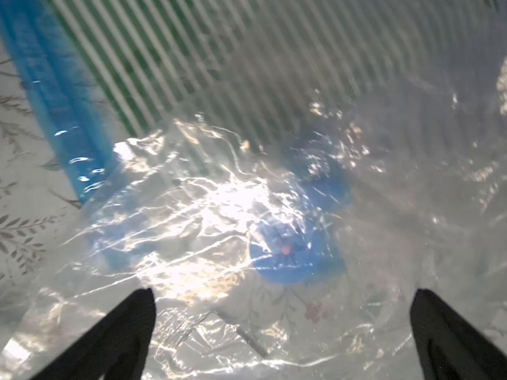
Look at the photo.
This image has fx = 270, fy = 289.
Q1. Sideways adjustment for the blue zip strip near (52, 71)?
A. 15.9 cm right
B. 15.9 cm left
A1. B.

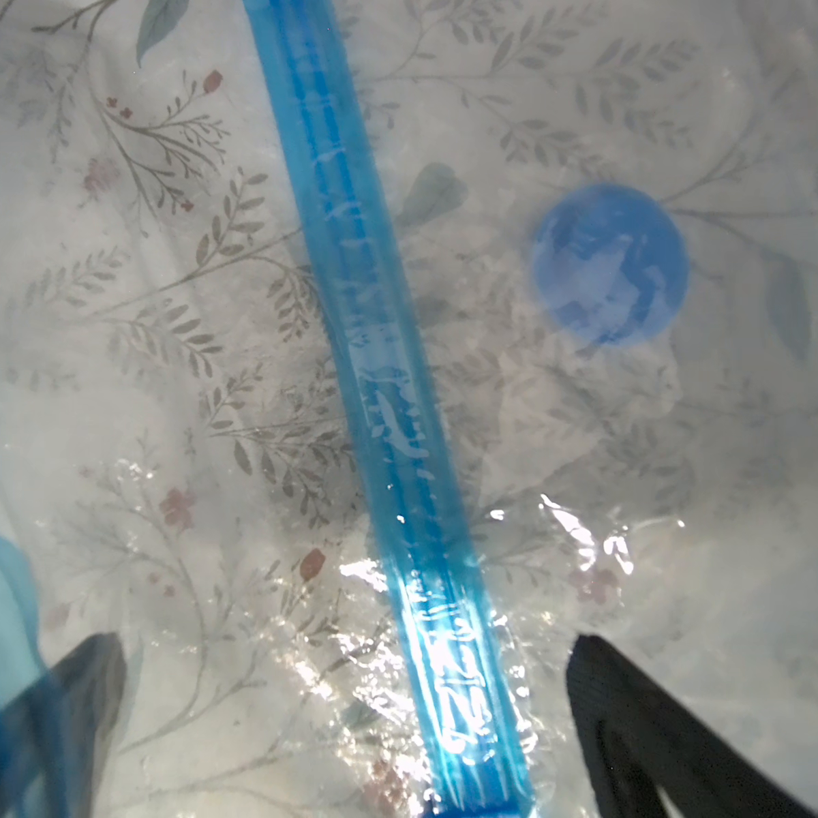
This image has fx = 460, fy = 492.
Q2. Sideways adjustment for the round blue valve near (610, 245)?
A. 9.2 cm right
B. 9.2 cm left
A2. A.

